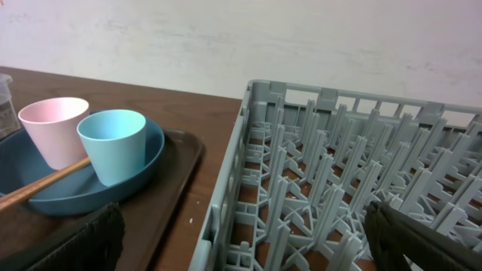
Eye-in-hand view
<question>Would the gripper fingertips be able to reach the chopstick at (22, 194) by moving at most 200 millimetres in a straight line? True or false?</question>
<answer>false</answer>
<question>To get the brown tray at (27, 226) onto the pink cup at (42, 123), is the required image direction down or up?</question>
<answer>up</answer>
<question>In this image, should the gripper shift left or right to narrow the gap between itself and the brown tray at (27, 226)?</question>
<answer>left</answer>
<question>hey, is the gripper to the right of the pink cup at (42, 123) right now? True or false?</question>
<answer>true</answer>
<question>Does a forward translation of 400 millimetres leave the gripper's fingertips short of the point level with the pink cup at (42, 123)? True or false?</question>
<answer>false</answer>
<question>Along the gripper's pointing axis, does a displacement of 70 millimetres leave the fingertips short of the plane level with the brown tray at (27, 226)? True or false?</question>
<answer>true</answer>
